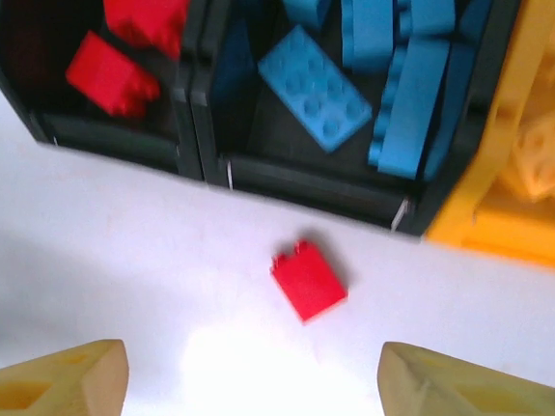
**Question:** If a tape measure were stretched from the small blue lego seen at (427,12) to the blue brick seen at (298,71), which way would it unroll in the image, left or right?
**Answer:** left

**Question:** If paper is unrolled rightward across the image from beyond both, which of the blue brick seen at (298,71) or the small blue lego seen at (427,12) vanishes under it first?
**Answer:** the blue brick

